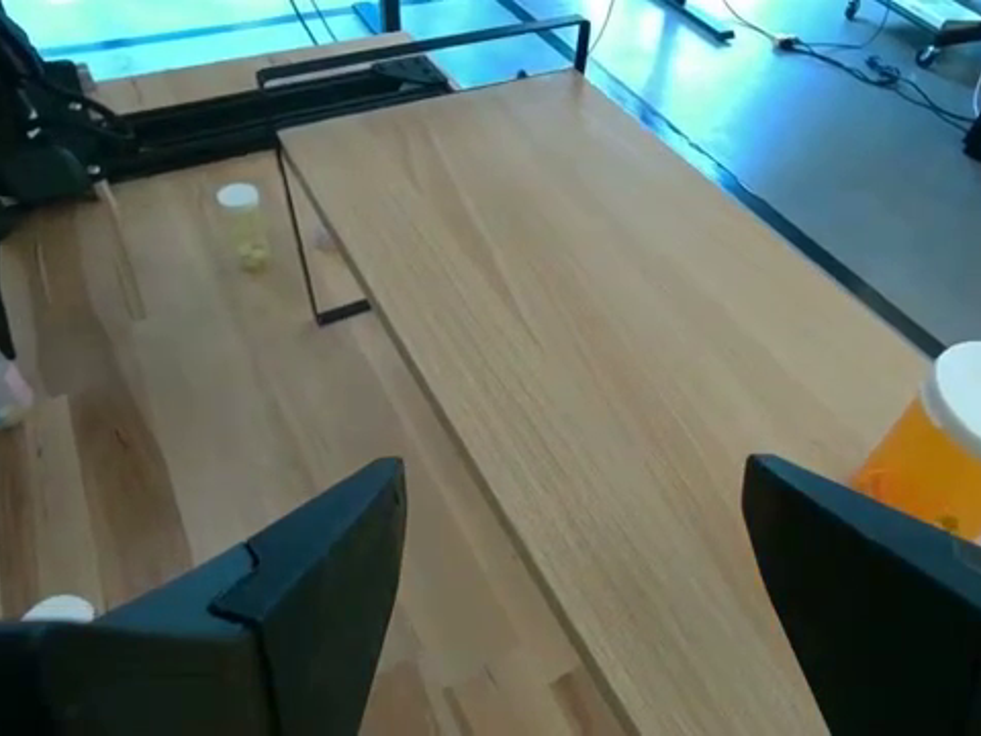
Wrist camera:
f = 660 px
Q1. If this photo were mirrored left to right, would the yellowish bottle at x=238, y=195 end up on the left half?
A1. No

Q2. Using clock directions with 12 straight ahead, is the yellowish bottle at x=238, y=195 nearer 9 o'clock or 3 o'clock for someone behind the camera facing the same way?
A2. 9 o'clock

